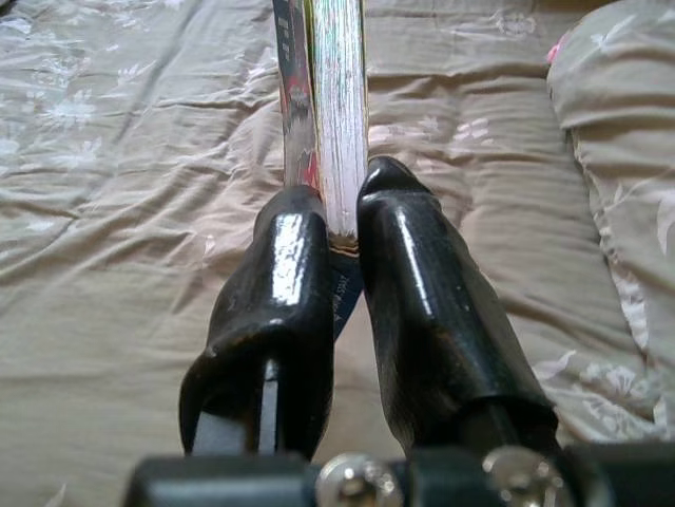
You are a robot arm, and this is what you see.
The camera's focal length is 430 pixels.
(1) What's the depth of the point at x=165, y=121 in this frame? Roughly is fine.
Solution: 57 cm or so.
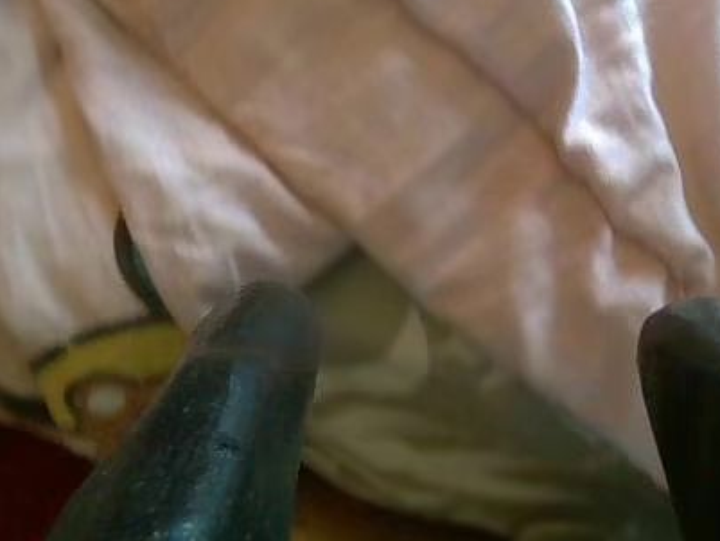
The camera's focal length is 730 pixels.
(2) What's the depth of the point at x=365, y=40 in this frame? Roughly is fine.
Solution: 19 cm or so.
